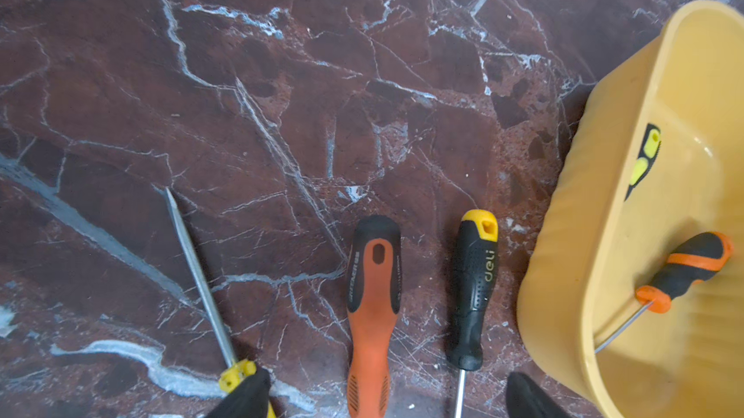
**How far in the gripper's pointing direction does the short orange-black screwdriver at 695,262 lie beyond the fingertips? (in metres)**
0.109

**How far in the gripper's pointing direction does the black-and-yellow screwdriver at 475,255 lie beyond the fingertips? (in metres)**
0.078

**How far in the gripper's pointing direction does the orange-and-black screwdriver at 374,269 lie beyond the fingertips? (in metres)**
0.059

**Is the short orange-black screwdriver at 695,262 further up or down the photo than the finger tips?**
Up

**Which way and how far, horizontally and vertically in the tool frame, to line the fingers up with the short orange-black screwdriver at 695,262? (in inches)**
right 8.6 and down 1.1

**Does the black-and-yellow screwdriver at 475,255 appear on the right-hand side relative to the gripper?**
Yes

